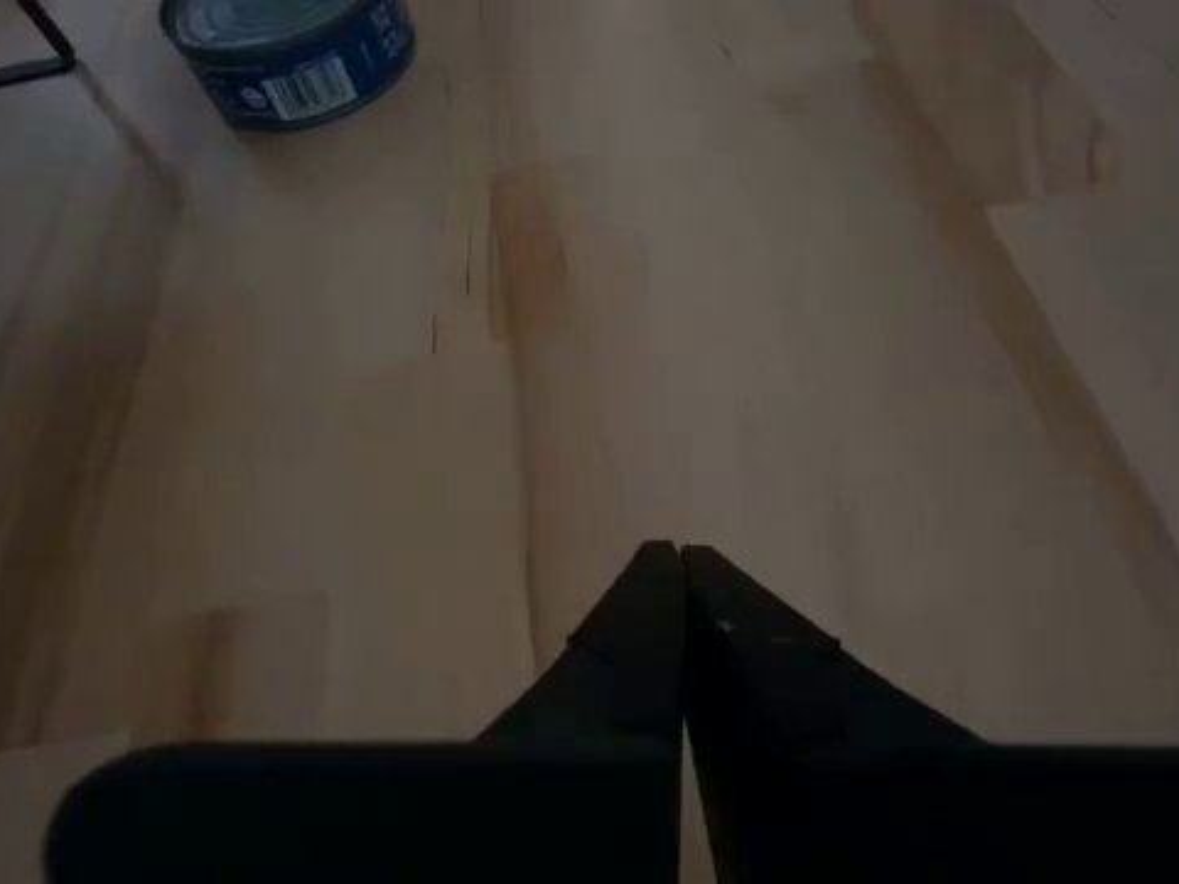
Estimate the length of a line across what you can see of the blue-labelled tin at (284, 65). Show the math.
True size ~ 7.4 cm
Endpoints: (190, 65), (406, 65)
Apparent size = 406 - 190 = 216 px
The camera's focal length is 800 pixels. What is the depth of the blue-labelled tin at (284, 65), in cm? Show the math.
Distance from the camera = focal length * true size / apparent size = 800 * 7.4 / 216 = 27.4 cm
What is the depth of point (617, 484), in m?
0.19
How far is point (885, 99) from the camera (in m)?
0.26
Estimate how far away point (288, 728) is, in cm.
17.2
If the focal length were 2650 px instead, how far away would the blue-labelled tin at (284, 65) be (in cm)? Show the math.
Distance from the camera = focal length * true size / apparent size = 2650 * 7.4 / 216 = 90.8 cm
